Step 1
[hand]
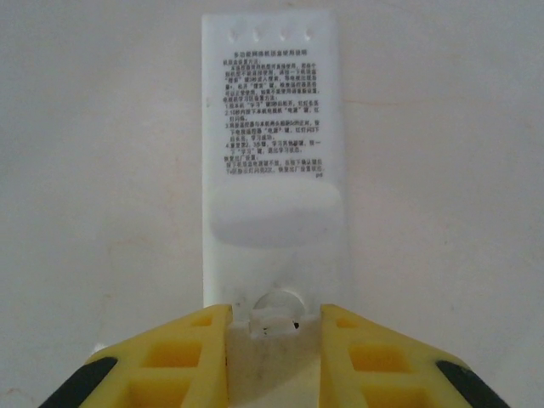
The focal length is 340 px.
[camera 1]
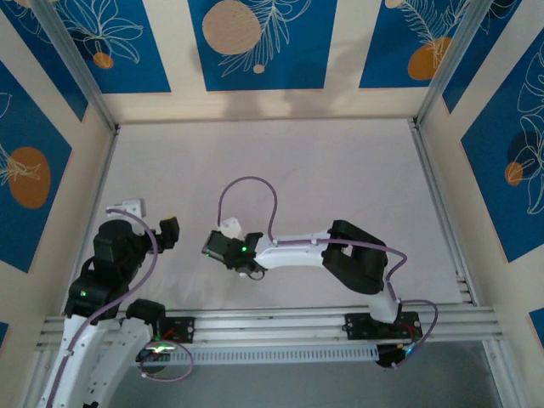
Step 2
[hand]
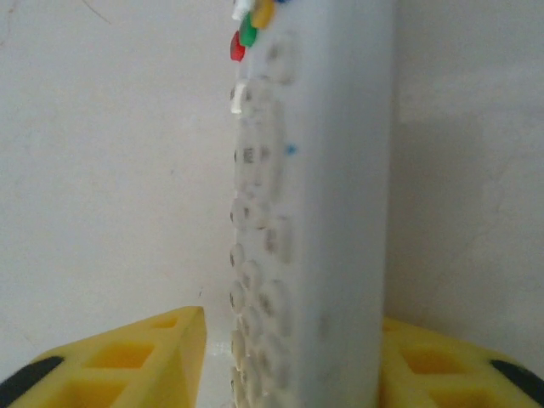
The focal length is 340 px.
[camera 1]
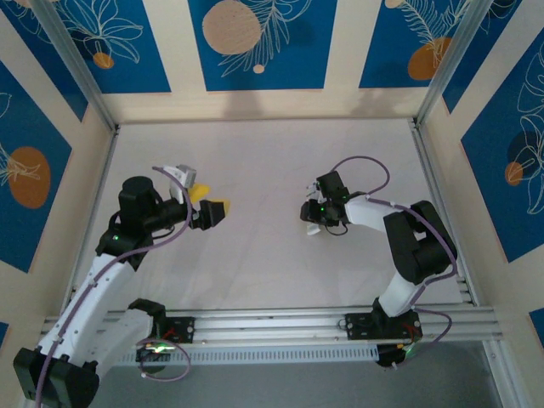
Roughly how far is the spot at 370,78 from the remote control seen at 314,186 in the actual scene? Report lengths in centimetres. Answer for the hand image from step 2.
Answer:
approx 2 cm
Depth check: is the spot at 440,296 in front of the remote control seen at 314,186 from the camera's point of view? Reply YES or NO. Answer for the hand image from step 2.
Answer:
NO
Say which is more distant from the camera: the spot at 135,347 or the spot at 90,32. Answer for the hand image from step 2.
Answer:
The spot at 90,32 is the farther one.
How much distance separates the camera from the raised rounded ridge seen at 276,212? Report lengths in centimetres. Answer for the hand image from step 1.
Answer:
Approximately 10 cm.
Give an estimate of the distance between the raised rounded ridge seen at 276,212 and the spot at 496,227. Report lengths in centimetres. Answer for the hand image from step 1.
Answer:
That's roughly 9 cm.
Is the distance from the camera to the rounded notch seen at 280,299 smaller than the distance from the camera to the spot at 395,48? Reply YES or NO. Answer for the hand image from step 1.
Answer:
YES
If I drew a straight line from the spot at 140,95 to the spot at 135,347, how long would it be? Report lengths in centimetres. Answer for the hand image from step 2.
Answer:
Roughly 8 cm.
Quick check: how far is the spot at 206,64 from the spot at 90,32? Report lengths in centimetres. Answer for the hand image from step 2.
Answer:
About 5 cm.
